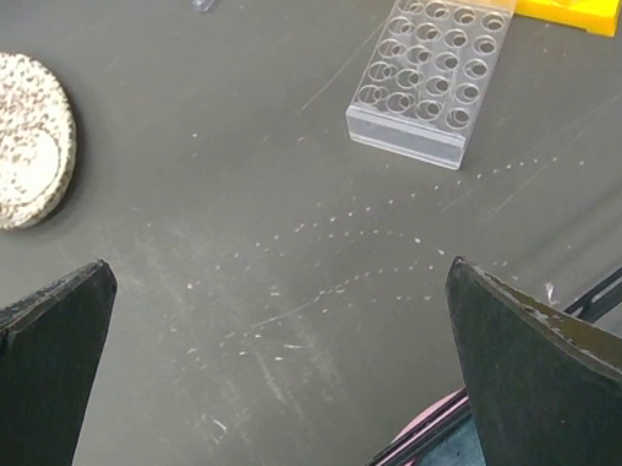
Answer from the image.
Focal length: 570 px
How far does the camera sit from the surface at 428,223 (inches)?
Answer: ~14.2 inches
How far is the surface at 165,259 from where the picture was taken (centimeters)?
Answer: ~37.9 centimeters
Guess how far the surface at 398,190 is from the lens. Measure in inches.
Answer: ~14.6 inches
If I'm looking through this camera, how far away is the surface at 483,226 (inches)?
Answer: ~14.0 inches
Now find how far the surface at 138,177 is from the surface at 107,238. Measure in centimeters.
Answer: ~4.8 centimeters
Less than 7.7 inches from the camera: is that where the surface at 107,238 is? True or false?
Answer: False
